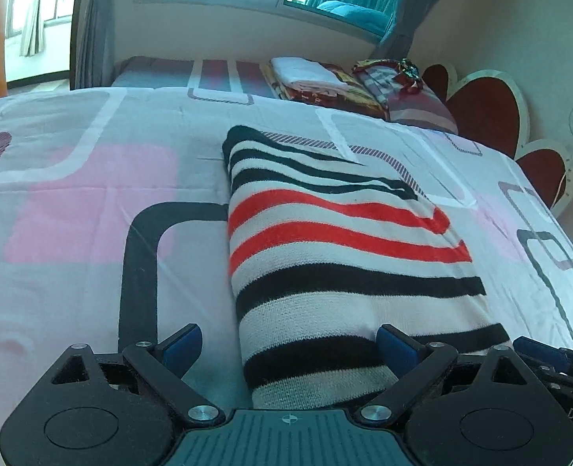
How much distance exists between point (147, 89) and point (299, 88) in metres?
0.911

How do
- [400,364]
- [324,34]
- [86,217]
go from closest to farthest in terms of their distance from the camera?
[400,364] → [86,217] → [324,34]

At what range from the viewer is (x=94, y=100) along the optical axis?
1.023 feet

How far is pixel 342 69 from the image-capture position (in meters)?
1.580

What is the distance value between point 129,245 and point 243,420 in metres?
0.159

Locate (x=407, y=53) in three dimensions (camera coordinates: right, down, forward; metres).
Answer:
(0.828, -1.281, 1.664)

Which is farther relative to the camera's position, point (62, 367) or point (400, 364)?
point (400, 364)

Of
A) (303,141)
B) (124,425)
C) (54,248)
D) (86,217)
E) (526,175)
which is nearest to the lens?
(124,425)

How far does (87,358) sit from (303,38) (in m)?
1.954

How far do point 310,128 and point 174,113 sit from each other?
18.6cm

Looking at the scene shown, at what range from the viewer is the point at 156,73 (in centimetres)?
120.2

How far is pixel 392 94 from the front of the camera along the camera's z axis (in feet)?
4.387

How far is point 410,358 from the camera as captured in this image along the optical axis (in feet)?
0.325

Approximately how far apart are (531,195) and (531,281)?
0.403 meters

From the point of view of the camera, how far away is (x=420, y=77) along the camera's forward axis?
1.431m

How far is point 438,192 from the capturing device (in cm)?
37.8

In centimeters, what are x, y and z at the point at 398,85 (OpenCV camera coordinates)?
(57.8, -78.6, 133.5)

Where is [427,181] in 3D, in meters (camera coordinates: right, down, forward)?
(0.206, -0.079, 0.394)

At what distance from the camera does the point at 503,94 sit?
122.9cm

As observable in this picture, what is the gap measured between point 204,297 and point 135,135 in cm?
21.0

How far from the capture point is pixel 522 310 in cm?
25.5

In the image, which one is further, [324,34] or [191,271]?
[324,34]

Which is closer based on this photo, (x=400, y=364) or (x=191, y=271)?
(x=400, y=364)
